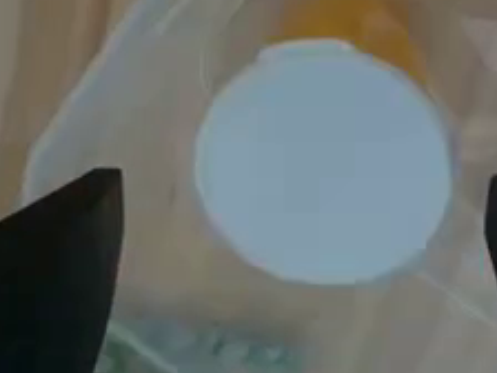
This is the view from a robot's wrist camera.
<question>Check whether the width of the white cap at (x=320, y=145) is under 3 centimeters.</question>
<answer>no</answer>
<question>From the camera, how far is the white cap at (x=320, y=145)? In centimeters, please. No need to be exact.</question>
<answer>I'd estimate 12 centimeters.</answer>
